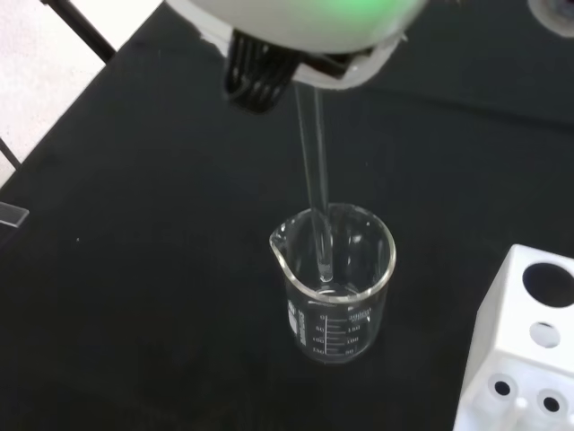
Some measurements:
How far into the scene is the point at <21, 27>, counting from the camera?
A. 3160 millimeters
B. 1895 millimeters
B.
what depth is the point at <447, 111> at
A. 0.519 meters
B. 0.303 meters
A.
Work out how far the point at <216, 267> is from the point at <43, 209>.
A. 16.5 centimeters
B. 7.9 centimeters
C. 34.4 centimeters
A.
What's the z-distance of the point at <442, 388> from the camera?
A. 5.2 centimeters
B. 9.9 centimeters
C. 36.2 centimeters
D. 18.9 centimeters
C.
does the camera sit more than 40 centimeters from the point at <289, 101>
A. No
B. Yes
B.
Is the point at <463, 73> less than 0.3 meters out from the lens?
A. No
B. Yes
A.
